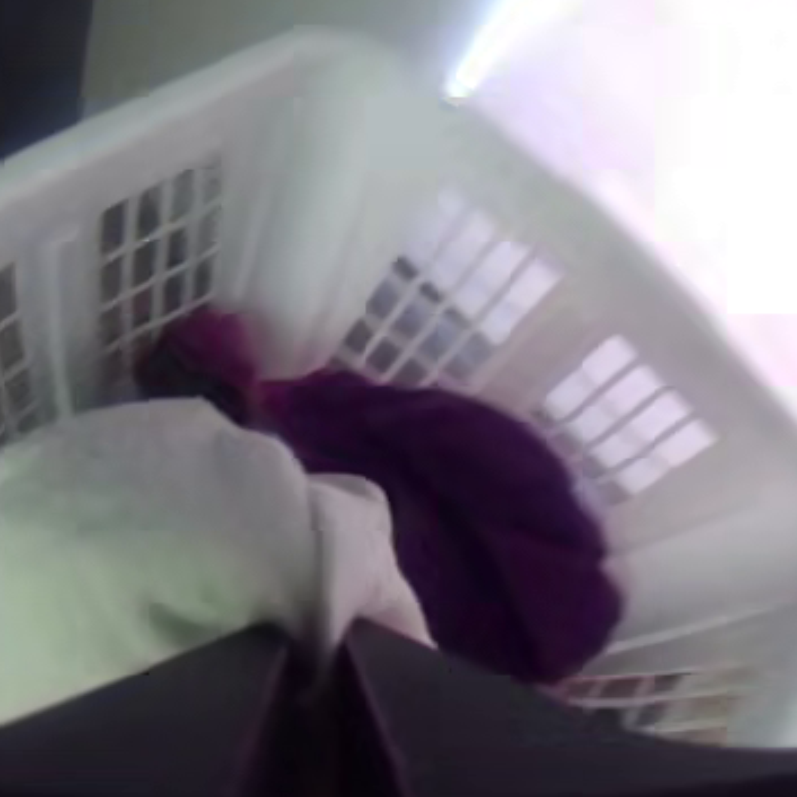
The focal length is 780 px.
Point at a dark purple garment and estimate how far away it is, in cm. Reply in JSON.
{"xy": [497, 529], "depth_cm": 41.7}
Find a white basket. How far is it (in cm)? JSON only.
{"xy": [287, 190], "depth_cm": 43.0}
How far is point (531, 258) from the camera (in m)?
0.392
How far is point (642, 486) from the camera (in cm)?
41.4
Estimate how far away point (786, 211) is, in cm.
50.1
